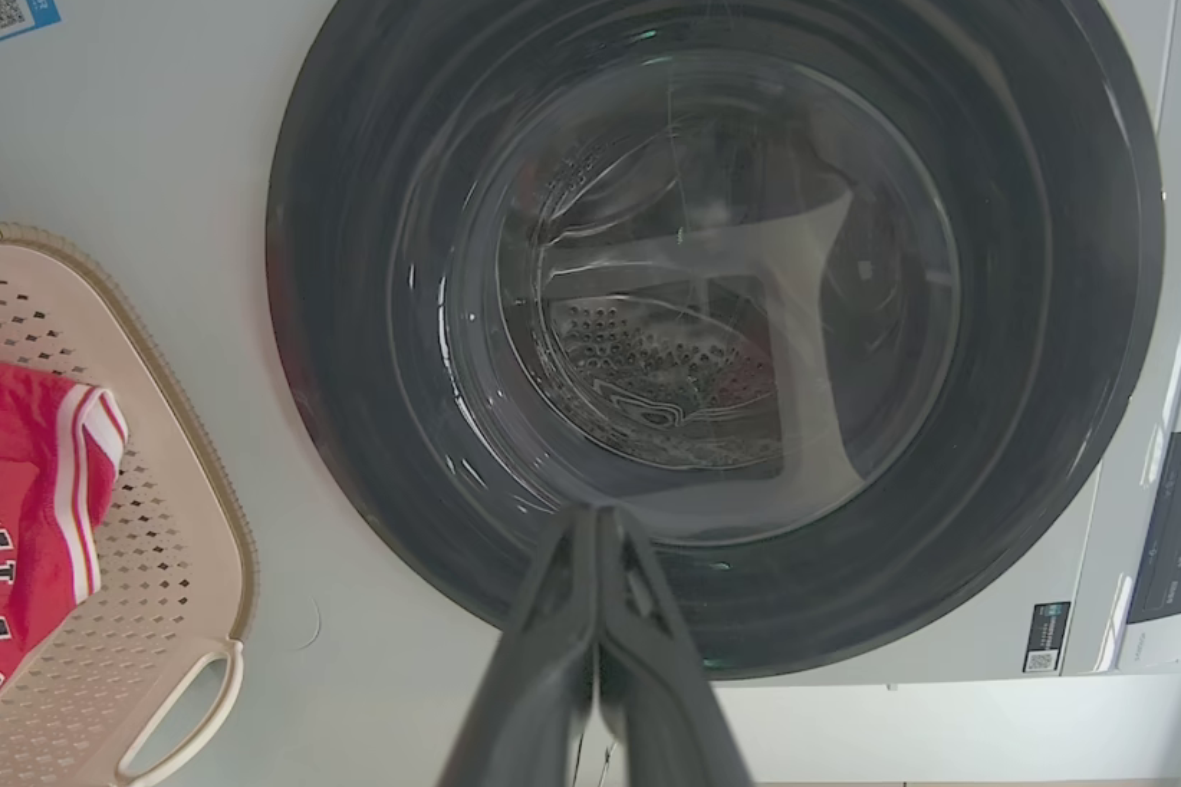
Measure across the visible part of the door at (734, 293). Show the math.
Physical size ≈ 44.5 cm
Opposite edges: (270, 293), (1157, 293)
Apparent size = 1157 - 270 = 887 px
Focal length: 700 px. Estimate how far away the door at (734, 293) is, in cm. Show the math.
Distance from the camera = focal length * physical size / apparent size = 700 * 44.5 / 887 = 35.1 cm
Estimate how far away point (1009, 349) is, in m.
0.35
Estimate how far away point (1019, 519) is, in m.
0.39
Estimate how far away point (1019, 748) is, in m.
1.90
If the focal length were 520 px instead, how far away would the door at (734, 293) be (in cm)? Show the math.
Distance from the camera = focal length * physical size / apparent size = 520 * 44.5 / 887 = 26.1 cm
